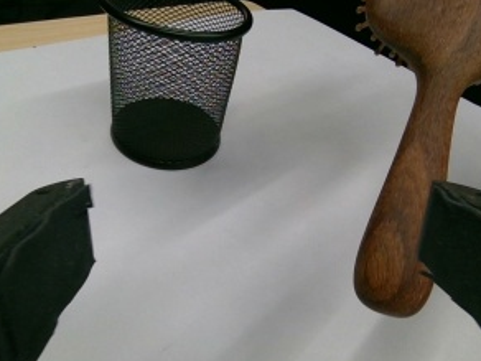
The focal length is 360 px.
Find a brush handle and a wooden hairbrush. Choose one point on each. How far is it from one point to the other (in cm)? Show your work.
Brush handle: pixel (392, 284), depth ≈ 13.2 cm
Wooden hairbrush: pixel (473, 40), depth ≈ 14.7 cm
Offset across the image ≈ 10.5 cm
Depth offset = 14.7 - 13.2 = 1.5 cm
Distance = sqrt(offset across the image^2 + depth offset^2) = sqrt(10.5^2 + 1.5^2) = 10.6 cm
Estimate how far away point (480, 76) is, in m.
0.149
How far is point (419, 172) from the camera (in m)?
0.139
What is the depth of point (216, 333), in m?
0.179
